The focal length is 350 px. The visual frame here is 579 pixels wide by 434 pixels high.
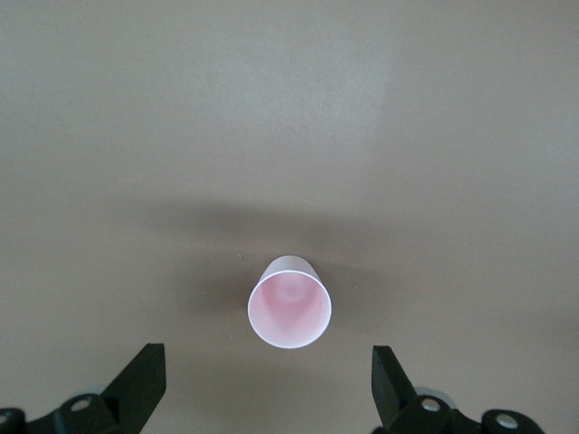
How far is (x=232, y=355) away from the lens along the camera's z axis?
1.365ft

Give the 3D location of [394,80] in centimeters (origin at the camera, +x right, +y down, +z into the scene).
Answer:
(10.5, -14.4, 35.7)

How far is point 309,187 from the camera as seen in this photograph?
1.239ft

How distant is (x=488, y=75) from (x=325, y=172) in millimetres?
194

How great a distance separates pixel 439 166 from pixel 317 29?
0.190m

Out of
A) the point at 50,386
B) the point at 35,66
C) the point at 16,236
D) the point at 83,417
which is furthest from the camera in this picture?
the point at 50,386

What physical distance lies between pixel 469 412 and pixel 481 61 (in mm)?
414

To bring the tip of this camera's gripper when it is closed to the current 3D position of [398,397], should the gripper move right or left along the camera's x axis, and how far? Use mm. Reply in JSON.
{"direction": "right", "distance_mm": 45}

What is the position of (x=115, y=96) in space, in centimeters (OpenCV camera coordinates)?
(-18.0, -12.7, 35.4)

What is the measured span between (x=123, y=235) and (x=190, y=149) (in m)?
0.121

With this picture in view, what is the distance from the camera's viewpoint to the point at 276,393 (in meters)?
0.428

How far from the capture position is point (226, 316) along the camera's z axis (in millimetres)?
406

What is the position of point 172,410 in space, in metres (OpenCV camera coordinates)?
(-0.148, 0.233, 0.429)

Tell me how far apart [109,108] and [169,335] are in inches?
10.18

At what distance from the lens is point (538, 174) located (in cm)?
38.0

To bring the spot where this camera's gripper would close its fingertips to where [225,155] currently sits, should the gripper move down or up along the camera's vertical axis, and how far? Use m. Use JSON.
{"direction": "up", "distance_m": 0.131}

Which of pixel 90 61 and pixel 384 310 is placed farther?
pixel 384 310

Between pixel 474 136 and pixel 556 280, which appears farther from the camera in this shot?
pixel 556 280

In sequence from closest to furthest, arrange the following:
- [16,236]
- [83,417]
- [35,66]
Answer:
[83,417]
[35,66]
[16,236]

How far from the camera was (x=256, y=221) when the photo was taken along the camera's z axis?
384mm

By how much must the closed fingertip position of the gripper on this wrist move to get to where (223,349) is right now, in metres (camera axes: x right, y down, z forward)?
(-0.071, 0.090, 0.250)

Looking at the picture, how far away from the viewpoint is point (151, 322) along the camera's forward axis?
40.5 centimetres

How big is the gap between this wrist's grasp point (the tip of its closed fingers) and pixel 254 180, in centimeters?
23.7

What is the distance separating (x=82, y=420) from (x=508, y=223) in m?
0.424

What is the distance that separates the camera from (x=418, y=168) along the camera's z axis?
1.234ft

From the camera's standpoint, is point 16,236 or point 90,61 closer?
point 90,61

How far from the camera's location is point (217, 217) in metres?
0.382
